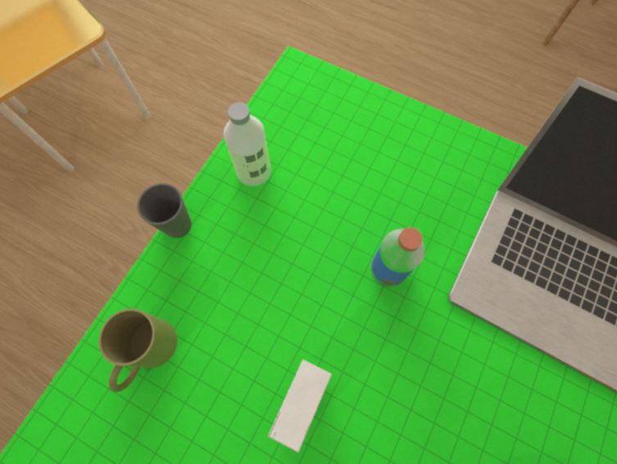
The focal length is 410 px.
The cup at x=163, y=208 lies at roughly 69.3 cm from the camera.
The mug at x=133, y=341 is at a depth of 64.6 cm.
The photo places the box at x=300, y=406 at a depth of 45.2 cm.
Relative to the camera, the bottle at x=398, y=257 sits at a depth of 56.4 cm.
